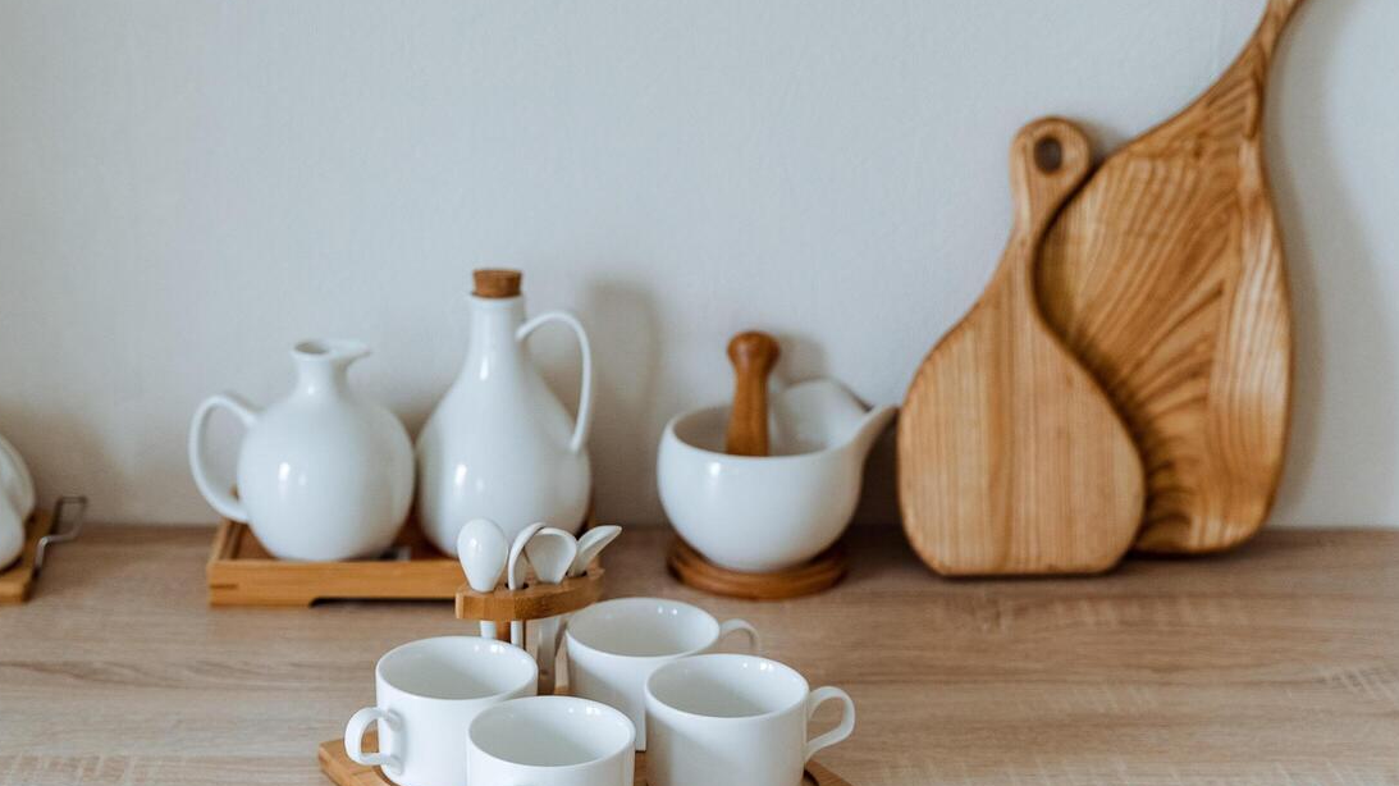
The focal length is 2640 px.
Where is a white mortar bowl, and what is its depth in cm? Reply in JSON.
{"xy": [760, 493], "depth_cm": 153.7}
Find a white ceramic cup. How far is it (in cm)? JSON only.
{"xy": [732, 734], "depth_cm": 126.0}
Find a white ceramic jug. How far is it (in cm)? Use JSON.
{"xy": [504, 429], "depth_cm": 156.1}
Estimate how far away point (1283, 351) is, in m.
1.61
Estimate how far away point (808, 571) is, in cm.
157.3
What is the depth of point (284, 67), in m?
1.60
